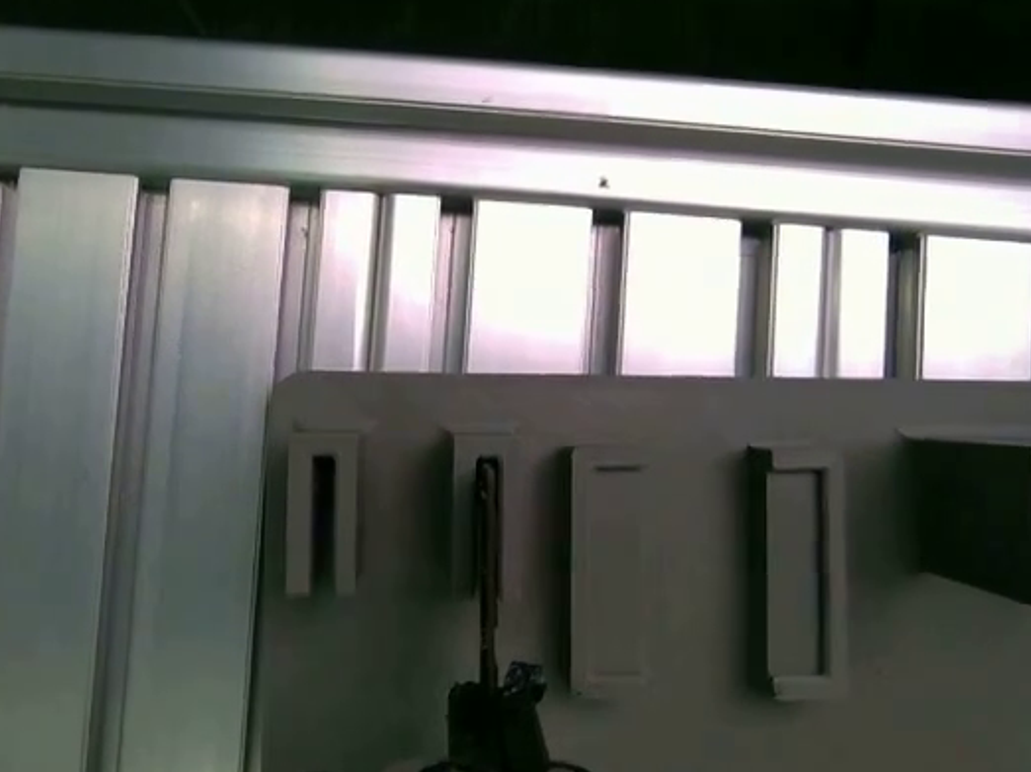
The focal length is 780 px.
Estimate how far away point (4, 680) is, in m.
0.192
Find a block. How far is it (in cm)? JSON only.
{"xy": [609, 579], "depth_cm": 18.5}
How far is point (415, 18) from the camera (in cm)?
97.2
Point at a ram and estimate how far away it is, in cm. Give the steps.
Location: (484, 549)
Endpoints: (487, 457), (487, 686)
Size in pixels = 686 - 457 = 229 px
Actual size ~ 4.9 cm
Depth = focal length * actual size / size in pixels = 780 * 4.9 / 229 = 16.7 cm
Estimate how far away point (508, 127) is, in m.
0.201
